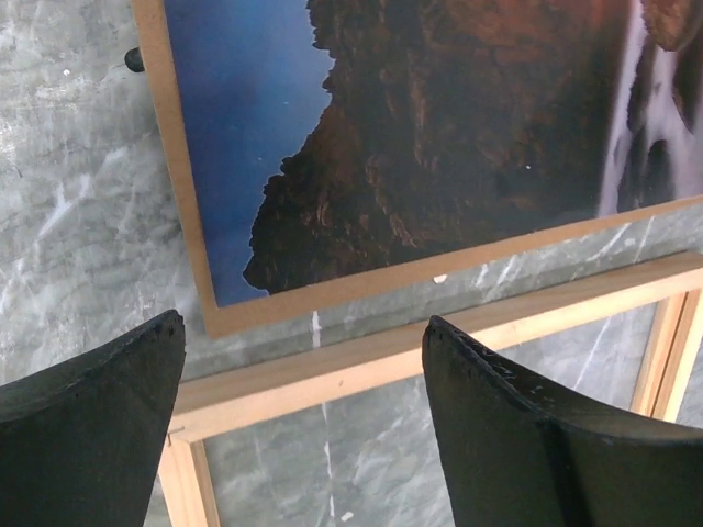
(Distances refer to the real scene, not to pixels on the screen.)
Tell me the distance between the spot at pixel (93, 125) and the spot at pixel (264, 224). About 68 mm
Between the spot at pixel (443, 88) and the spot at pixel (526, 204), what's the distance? About 77 mm
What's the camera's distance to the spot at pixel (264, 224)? About 184 mm
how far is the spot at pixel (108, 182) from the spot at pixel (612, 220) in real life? About 252 mm
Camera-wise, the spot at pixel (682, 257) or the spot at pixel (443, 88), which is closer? The spot at pixel (443, 88)
